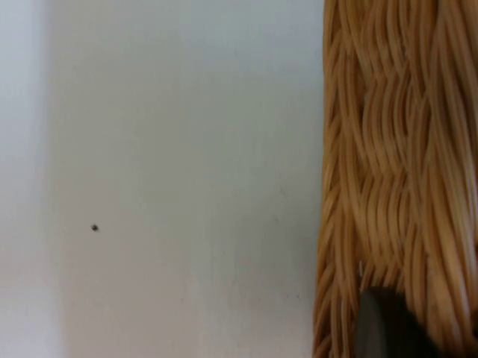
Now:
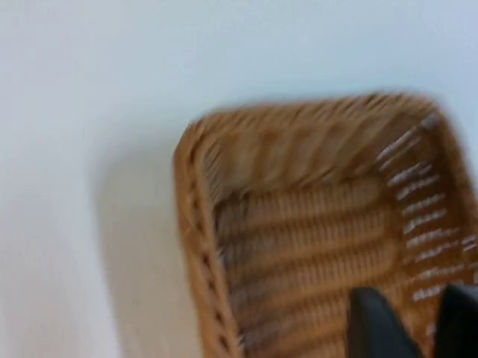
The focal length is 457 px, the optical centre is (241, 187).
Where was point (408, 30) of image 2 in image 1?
out of view
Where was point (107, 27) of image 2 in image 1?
out of view
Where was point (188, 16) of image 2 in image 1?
out of view
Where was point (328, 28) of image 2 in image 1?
out of view
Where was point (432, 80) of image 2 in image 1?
out of view
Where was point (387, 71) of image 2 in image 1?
out of view
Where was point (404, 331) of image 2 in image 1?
on the gripper
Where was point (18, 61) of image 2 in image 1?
out of view
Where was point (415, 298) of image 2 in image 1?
on the gripper
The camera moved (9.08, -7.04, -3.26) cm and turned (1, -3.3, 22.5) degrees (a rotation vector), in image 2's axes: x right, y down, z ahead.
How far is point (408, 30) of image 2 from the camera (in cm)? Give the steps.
Match in image 1: out of view, so can't triangulate
Estimated depth ≈ 44.0 cm
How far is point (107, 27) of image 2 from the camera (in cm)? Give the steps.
Match in image 1: out of view, so can't triangulate
Estimated depth ≈ 30.9 cm
